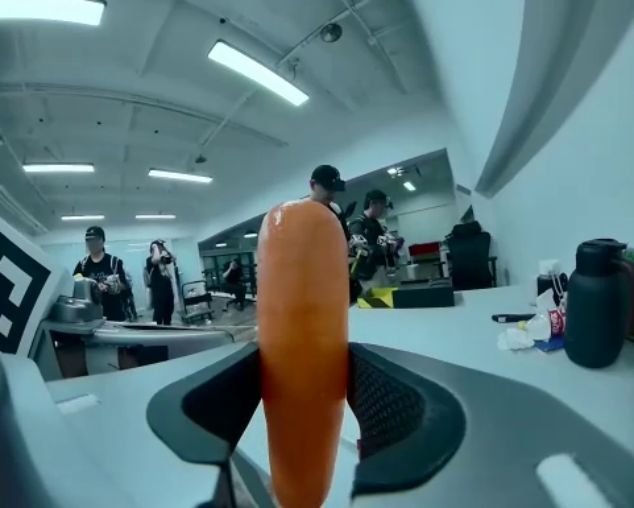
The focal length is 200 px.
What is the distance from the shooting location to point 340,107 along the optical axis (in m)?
2.689

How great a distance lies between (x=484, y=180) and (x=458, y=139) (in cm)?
86.6

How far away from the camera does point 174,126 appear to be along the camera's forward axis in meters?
2.503

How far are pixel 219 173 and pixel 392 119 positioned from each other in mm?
4065

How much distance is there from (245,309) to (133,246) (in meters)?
3.910

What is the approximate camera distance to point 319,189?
3.840 feet

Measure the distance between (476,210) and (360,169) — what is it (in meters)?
1.685

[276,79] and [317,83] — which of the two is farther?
[317,83]

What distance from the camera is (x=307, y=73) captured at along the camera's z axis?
1916 millimetres

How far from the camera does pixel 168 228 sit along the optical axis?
4.863m

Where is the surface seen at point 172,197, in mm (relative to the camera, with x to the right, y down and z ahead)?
(-4363, -1668, 4989)

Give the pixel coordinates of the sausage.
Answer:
[303, 363]

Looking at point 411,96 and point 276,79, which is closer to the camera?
point 276,79

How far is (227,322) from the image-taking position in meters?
3.241

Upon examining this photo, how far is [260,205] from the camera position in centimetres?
424.1

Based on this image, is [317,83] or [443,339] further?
[317,83]

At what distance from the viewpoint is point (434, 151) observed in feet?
7.048

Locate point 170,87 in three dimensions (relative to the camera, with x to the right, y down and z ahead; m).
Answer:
(-1.826, -2.077, 1.643)
